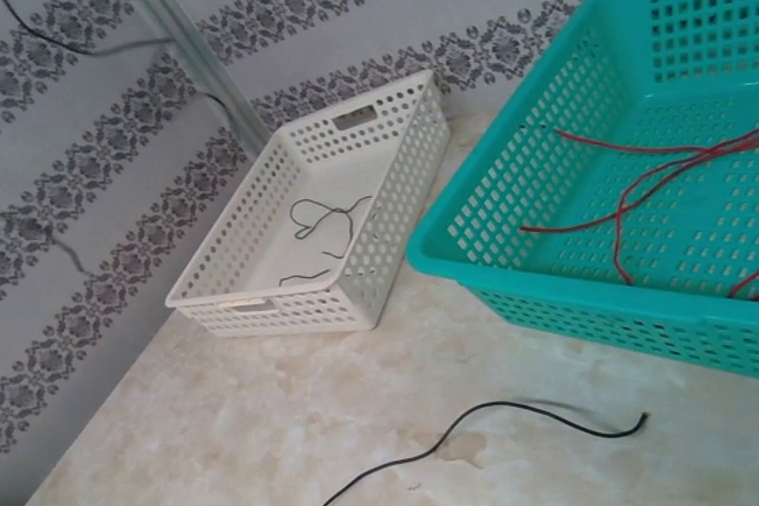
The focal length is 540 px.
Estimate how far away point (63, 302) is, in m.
0.737
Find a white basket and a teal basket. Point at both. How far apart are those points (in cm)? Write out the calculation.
White basket: at (375, 143), depth ≈ 71.6 cm
Teal basket: at (637, 71), depth ≈ 49.2 cm
Difference across the image ≈ 22.2 cm
Depth difference = 71.6 − 49.2 = 22.4 cm
Straight-line distance = √(difference across the image² + depth difference²) = √(22.2² + 22.4²) = 31.5 cm
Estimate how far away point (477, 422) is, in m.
0.393
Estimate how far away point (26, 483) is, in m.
0.726
